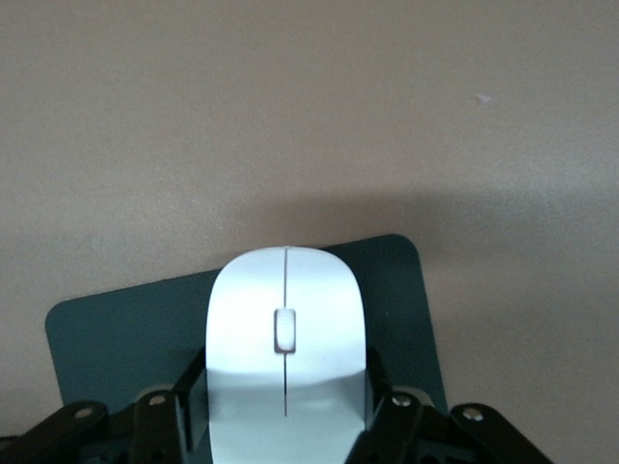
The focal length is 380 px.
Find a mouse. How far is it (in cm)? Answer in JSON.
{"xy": [284, 348], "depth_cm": 12.9}
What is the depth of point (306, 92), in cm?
15.8
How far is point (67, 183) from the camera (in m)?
0.159
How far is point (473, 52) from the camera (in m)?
0.158
